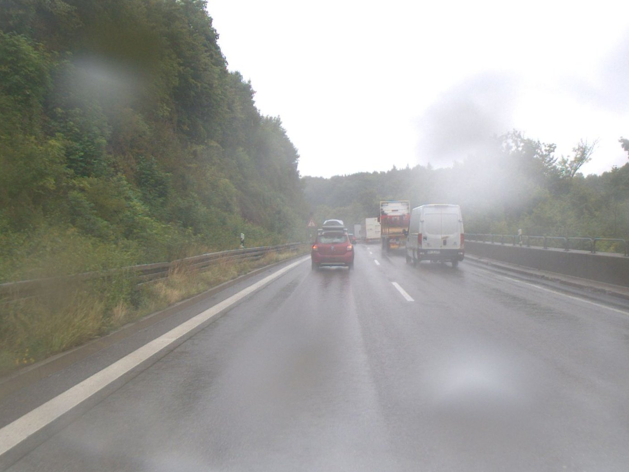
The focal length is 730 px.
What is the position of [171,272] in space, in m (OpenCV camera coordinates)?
(-3.13, 0.76, 16.12)

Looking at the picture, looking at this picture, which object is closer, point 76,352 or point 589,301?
point 76,352

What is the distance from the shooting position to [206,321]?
12.6m

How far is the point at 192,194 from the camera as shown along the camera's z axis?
4100 centimetres

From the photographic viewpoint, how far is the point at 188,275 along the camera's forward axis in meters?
17.8

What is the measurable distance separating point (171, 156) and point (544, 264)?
21488mm

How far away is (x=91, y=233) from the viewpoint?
1979 cm

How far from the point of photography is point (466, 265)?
2953 cm

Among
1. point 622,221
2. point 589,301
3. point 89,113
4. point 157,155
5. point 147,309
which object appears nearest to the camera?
point 147,309

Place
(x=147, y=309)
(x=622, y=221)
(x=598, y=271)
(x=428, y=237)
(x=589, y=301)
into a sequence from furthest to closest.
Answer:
1. (x=622, y=221)
2. (x=428, y=237)
3. (x=598, y=271)
4. (x=589, y=301)
5. (x=147, y=309)

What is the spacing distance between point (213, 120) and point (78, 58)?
2680 cm

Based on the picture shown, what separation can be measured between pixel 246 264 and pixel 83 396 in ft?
69.7

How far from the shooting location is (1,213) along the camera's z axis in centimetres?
1615

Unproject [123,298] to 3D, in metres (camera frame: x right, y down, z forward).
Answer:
(-3.11, 0.97, 12.05)

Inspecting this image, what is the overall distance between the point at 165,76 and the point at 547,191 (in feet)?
99.4

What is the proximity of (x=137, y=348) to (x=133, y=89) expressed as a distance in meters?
32.2

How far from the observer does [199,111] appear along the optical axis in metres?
53.9

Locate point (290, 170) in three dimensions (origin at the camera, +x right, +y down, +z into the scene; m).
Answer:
(-2.66, -6.84, 79.51)

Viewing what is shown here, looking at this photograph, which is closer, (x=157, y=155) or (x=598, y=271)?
(x=598, y=271)

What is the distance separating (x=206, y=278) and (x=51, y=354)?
37.2 feet

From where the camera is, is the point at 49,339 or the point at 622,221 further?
the point at 622,221

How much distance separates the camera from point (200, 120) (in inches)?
2188

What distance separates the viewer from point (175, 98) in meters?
49.3
